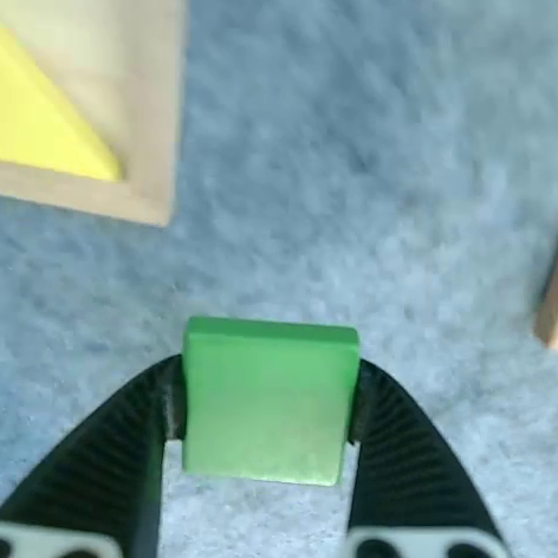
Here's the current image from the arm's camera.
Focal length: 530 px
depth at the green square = 11 cm
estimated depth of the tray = 12 cm
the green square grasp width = 4 cm
